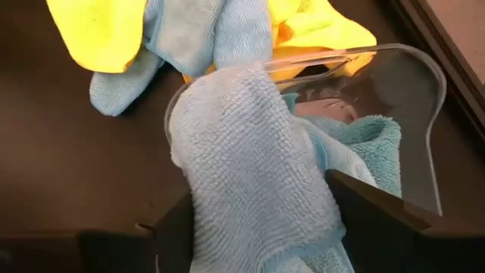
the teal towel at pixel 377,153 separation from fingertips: 89 mm
